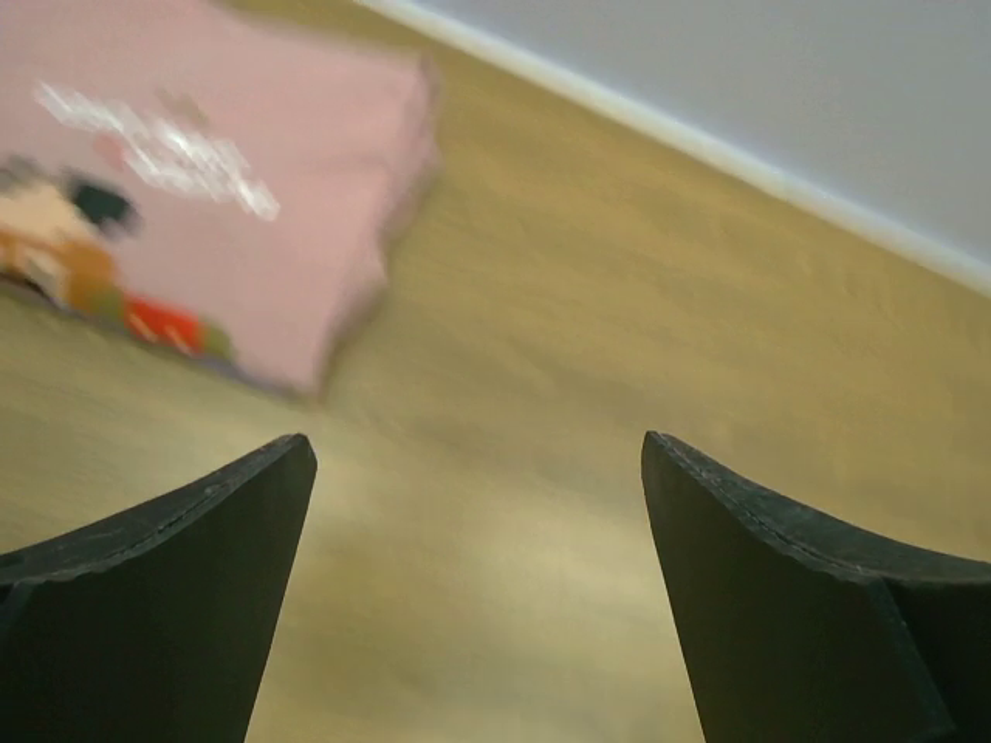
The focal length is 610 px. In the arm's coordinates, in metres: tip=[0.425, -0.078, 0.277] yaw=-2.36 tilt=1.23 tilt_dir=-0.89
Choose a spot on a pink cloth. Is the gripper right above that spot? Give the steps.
Pink cloth: pixel (259, 154)
Spot straight below the gripper: (379, 531)
Error right in the image ≈ -0.096 m
Error up in the image ≈ 0.237 m
Image right, in the arm's axes = (cos(yaw), sin(yaw)) = (cos(-2.36), sin(-2.36)) = (-0.710, -0.704)
Image up, in the arm's axes = (-sin(yaw), cos(yaw)) = (0.704, -0.710)
Move = error right · image right + error up · image up = -0.096 · (-0.710, -0.704) + 0.237 · (0.704, -0.710) = (0.235, -0.101) m
Goal = tip + move = (0.425, -0.078) + (0.235, -0.101) = (0.660, -0.179) m
Distance to move = √(0.235² + (-0.101)²) = 0.256 m
Lined up (within 0.02 m)? 0.256 ≥ 0.02, so no
